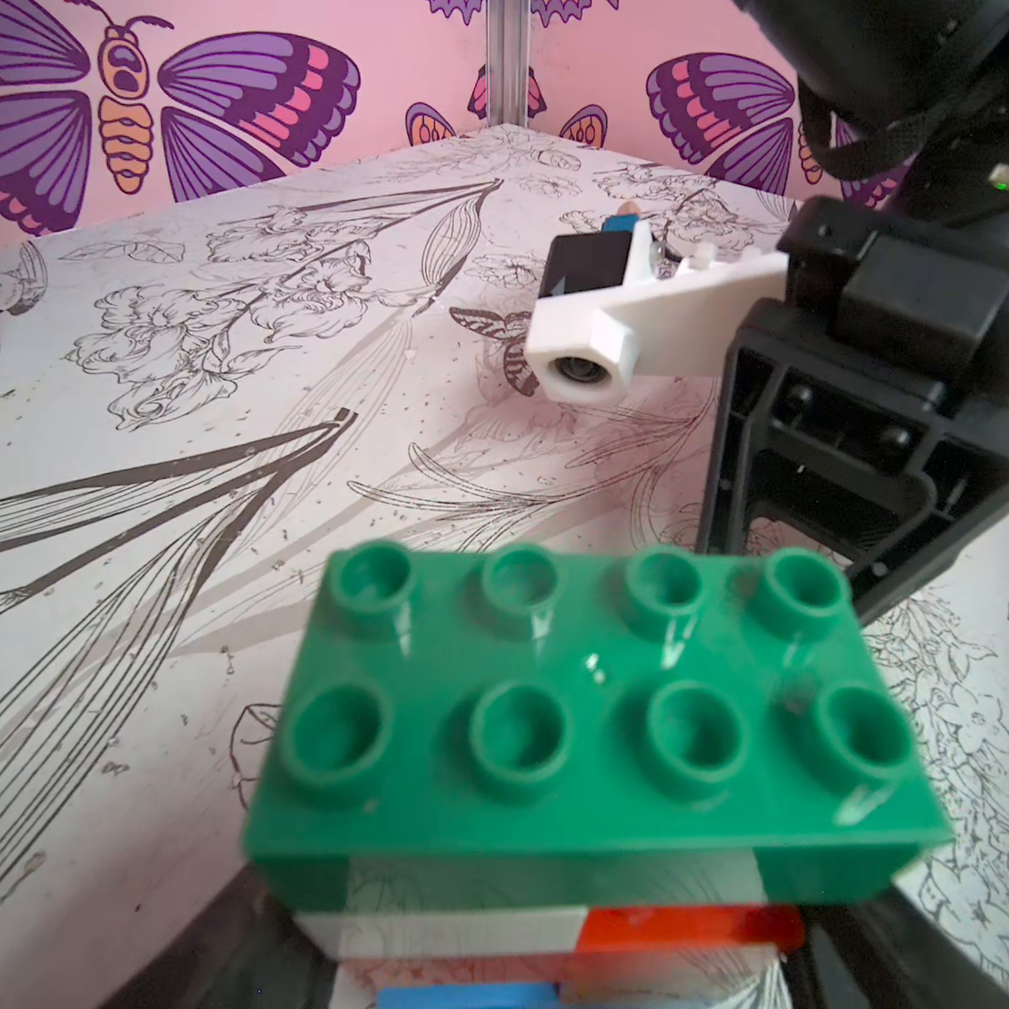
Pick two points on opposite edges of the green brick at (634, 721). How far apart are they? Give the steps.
True size ≈ 6.0 cm
Endpoints: (277, 727), (906, 718)
Size in the image = √((906 − 277)² + (727 − 718)²) = 629 px
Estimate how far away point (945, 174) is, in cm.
14.7
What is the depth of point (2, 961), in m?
0.11
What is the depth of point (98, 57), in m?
0.36
